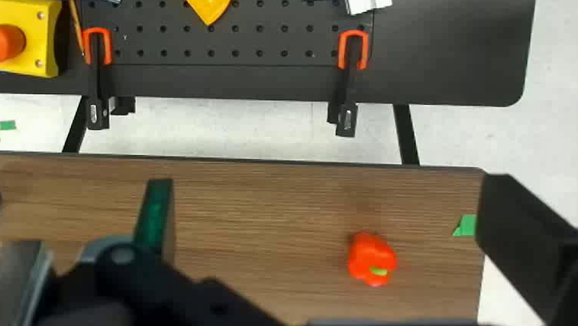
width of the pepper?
2.1 in.

